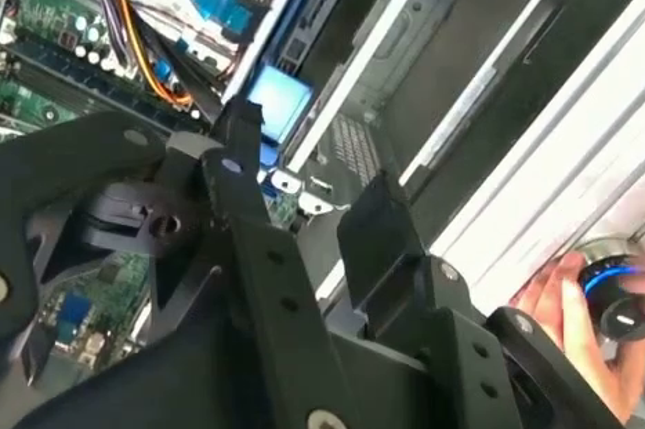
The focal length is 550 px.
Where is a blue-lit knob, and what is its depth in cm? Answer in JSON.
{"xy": [618, 315], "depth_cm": 39.2}
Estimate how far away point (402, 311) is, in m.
0.113
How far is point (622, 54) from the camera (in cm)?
35.7
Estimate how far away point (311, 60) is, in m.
0.216
